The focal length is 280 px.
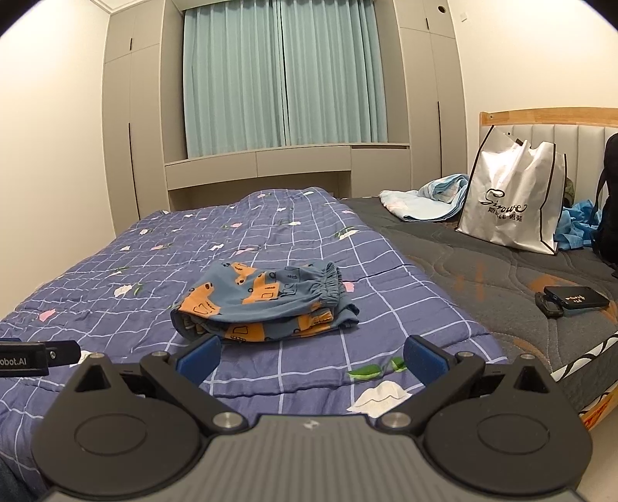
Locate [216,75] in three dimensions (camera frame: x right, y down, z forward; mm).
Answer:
(-842, -1690, 1985)

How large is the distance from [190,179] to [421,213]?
1.61 metres

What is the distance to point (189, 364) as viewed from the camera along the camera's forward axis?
95 millimetres

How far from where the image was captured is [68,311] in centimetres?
41.3

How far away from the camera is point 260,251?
607mm

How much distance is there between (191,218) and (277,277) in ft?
3.31

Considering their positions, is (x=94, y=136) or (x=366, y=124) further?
(x=366, y=124)

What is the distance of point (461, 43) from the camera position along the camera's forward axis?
157.1 centimetres

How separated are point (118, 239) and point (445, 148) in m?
2.25

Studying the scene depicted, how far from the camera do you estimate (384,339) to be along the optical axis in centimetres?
29.0

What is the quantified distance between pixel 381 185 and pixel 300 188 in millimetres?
597

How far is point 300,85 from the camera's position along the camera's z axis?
6.863ft

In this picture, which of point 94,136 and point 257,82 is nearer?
point 94,136

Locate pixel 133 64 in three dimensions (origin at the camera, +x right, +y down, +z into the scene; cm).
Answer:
(-139.2, -158.5, 146.1)

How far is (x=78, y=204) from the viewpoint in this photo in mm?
1439

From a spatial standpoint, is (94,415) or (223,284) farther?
(223,284)

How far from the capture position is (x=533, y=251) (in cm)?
60.5
